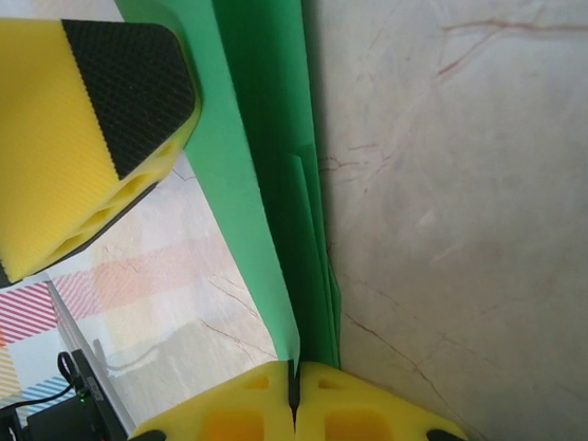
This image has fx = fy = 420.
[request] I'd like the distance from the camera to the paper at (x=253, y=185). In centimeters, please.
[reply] 8.0 centimeters
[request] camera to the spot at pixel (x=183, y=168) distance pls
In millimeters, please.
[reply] 123 millimeters
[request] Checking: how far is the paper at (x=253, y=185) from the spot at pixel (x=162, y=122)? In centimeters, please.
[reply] 2.0 centimeters
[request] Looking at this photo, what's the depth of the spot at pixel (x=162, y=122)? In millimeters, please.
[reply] 73 millimeters
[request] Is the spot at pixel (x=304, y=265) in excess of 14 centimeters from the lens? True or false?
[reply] False
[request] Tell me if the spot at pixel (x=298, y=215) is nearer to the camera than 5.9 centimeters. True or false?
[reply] False
